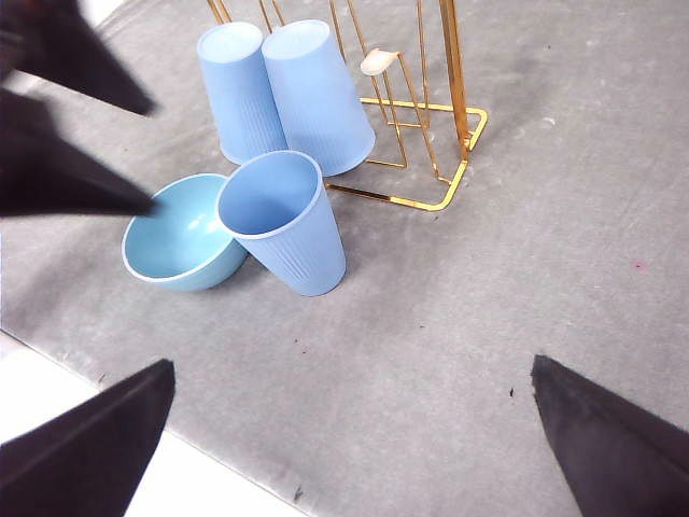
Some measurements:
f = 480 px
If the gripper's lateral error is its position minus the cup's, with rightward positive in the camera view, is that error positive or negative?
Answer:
positive
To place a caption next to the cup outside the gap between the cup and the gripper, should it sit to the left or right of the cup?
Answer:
left
